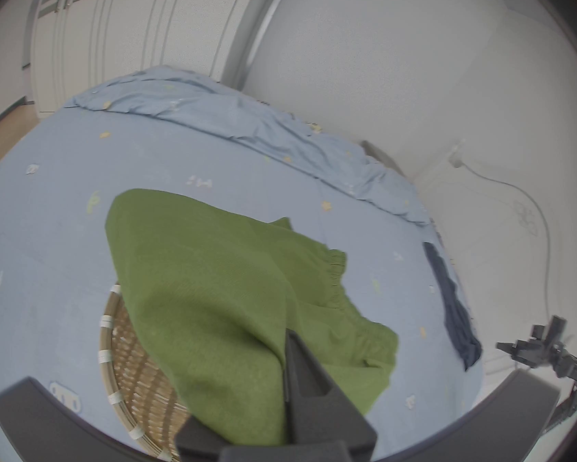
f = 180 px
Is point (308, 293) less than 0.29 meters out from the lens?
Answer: Yes
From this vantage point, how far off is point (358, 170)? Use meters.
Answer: About 0.656 meters
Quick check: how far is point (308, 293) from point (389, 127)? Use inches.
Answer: About 71.9 inches
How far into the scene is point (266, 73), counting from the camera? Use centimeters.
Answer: About 104.3 centimeters
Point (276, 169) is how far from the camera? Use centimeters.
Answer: About 47.7 centimeters
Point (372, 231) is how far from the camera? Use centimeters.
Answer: About 53.6 centimeters
